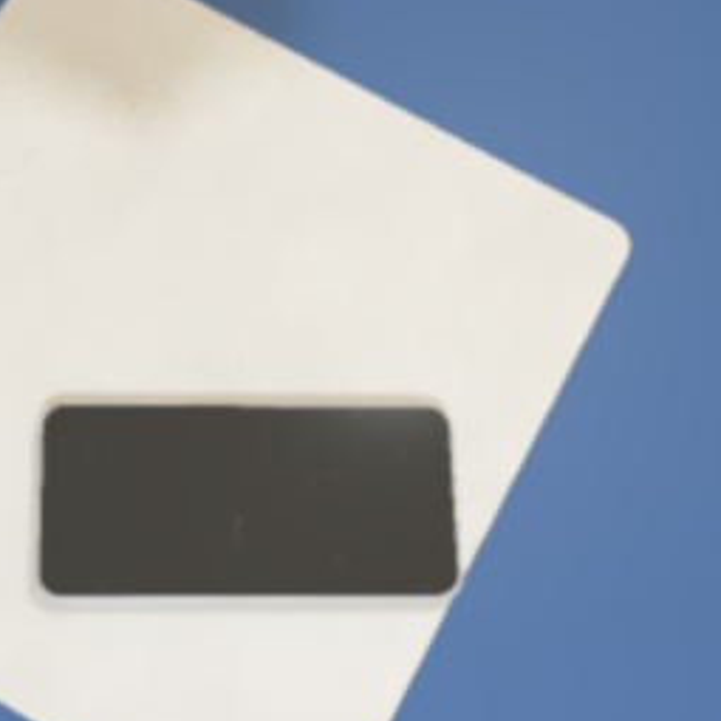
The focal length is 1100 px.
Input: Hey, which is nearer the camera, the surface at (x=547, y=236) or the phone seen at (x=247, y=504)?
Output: The phone seen at (x=247, y=504)
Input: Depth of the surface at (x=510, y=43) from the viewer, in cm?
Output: 49.6cm
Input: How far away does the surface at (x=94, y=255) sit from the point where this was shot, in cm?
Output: 43.1cm
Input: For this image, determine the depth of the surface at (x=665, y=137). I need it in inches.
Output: 19.5in
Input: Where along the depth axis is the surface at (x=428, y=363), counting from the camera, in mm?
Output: 442mm
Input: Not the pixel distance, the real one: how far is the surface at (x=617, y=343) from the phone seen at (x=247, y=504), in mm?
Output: 165mm
